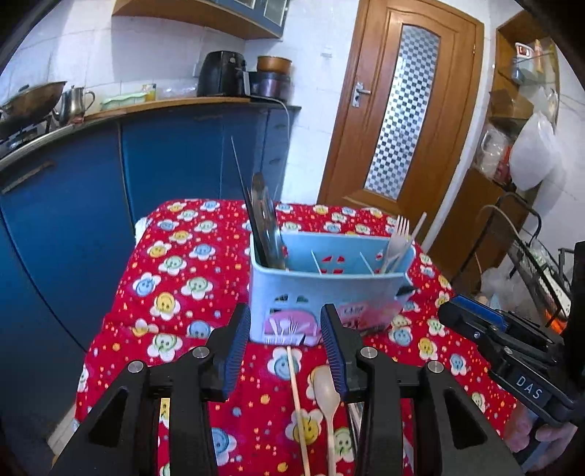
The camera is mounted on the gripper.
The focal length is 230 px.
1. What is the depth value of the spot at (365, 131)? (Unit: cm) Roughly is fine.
127 centimetres, roughly.
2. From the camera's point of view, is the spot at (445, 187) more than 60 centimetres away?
yes
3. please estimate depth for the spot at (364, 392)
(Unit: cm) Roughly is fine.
It's 6 centimetres away.
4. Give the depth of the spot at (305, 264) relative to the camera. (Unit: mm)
Somewhere near 249 millimetres.
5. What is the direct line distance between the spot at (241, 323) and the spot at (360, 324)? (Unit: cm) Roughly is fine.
roughly 18 centimetres
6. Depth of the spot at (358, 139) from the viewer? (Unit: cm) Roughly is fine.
About 132 centimetres.
